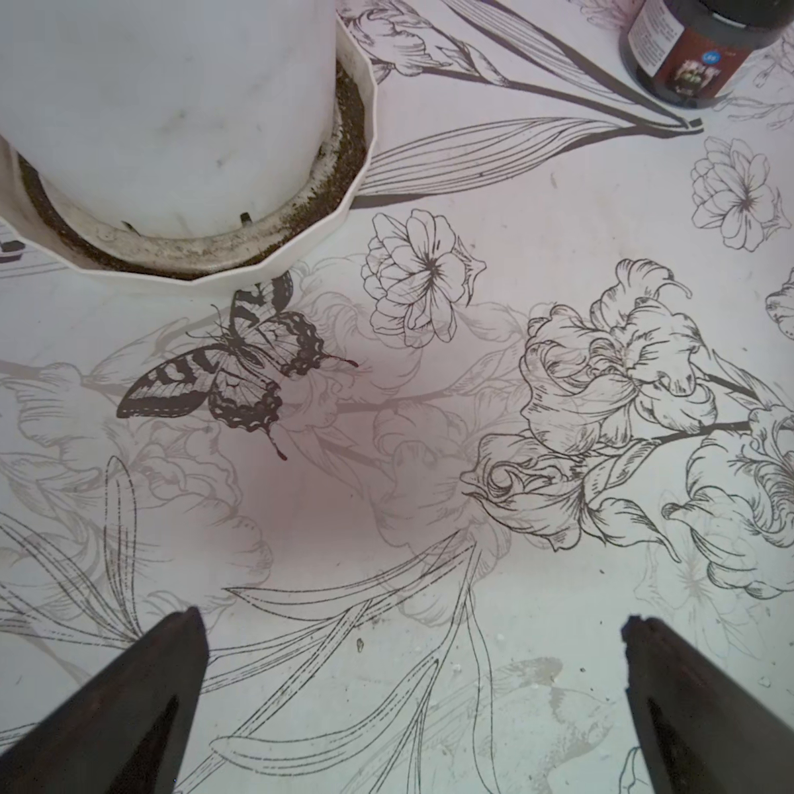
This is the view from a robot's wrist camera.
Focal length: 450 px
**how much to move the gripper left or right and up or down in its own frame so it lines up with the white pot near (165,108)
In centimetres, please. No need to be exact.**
7cm to the left and 10cm up

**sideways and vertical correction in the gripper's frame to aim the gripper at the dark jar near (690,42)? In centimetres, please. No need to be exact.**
13cm to the right and 13cm up

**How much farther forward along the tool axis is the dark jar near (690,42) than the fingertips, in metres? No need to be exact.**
0.20m

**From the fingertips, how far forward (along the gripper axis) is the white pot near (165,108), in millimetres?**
90mm

